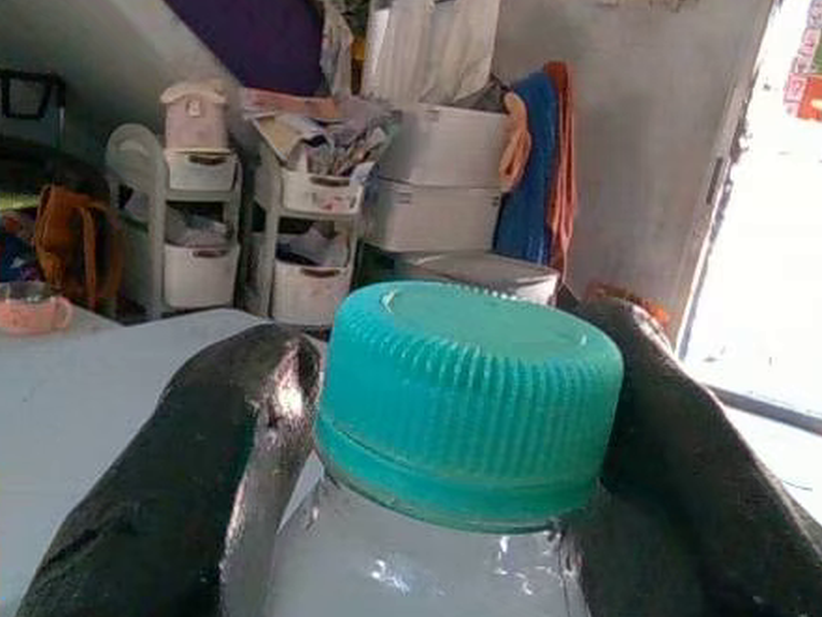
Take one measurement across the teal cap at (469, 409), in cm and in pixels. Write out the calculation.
Actual size: about 2.8 cm
Edges: (325, 377), (607, 440)
Size in pixels = sqrt((607 - 325)^2 + (440 - 377)^2) = 289 px
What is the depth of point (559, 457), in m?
0.069
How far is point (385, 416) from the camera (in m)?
0.070
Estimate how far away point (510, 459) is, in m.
0.068
